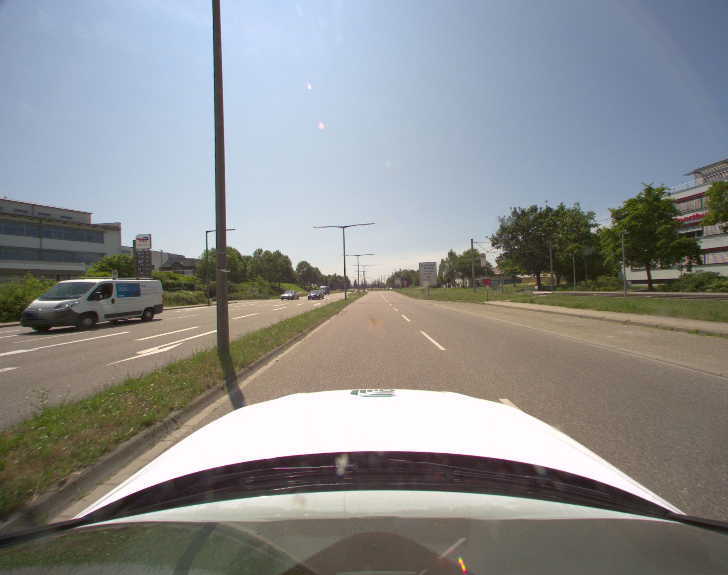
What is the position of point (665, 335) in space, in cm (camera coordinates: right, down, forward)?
(803, 133, 738)

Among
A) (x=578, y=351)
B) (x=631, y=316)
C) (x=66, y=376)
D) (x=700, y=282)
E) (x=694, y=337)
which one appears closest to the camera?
(x=66, y=376)

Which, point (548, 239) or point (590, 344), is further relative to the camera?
point (548, 239)

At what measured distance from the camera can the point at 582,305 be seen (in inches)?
551

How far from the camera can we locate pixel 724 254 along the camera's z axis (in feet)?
97.1

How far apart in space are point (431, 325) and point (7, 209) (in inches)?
2812

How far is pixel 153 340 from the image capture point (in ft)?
27.8

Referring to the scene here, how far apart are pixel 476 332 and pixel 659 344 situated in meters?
4.33

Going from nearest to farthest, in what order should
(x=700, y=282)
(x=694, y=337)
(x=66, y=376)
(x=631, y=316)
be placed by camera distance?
(x=66, y=376), (x=694, y=337), (x=631, y=316), (x=700, y=282)

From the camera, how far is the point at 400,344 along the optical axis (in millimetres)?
7360

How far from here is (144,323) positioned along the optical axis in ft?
44.6

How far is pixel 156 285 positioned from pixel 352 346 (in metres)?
13.8

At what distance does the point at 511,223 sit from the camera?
4375cm

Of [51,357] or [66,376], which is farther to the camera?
[51,357]

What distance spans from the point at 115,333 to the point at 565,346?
1500cm

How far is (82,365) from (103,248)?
62.6m

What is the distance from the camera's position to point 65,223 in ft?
151

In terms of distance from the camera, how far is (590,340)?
7477mm

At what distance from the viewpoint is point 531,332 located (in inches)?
356

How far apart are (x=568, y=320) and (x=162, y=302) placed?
20167 mm

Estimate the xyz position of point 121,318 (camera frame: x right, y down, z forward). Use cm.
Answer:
(-1167, 151, 1285)

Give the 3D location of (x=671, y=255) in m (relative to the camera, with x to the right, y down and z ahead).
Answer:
(27.98, -2.83, 25.19)

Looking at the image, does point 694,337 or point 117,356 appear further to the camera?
point 694,337
